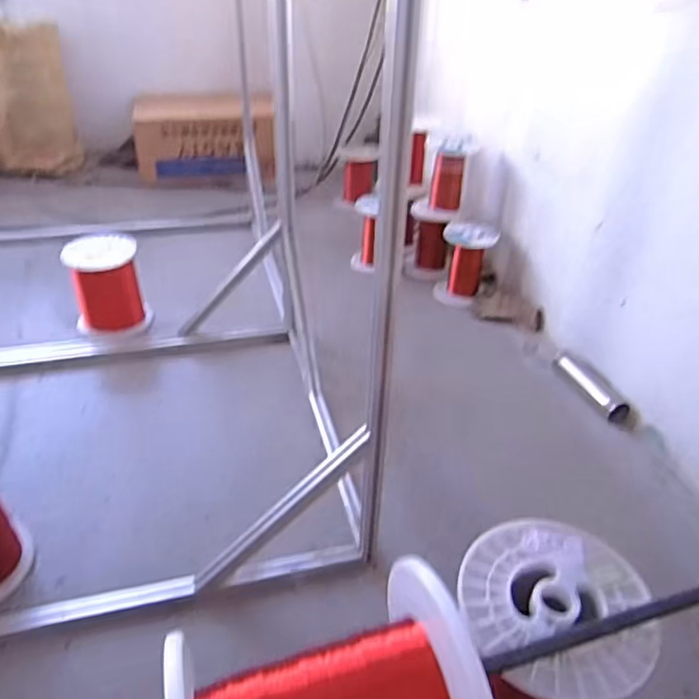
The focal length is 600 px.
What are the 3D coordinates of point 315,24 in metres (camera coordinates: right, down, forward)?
(-0.126, -1.194, 2.263)

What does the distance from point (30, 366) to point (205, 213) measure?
51.18 inches

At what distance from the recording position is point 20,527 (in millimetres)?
1157

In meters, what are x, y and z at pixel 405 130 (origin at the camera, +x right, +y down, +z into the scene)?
(0.065, -0.252, 0.705)

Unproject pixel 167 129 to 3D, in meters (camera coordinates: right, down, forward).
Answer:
(-0.764, -0.916, 2.564)

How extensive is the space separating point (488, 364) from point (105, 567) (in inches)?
42.23

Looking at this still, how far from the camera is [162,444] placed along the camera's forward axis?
1442 millimetres

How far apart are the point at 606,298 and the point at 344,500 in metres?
0.82

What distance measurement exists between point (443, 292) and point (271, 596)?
3.742ft

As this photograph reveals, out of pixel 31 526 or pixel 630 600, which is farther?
pixel 31 526

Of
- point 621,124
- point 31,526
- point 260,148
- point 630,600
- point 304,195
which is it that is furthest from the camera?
point 304,195

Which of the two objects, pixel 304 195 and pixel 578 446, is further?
pixel 304 195

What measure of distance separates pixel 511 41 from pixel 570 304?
0.79 m

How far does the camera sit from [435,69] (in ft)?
7.28

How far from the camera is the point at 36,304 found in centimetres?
189.2

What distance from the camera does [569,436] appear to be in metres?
1.45

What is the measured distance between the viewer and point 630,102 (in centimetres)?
134.4

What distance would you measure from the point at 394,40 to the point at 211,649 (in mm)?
981

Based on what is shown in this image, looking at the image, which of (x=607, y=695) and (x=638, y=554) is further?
(x=638, y=554)

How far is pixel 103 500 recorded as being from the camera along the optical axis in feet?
4.17

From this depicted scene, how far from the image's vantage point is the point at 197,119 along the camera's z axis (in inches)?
101.40

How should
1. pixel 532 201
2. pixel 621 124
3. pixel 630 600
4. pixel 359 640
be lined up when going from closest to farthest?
pixel 359 640 < pixel 630 600 < pixel 621 124 < pixel 532 201

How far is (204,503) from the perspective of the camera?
4.319ft
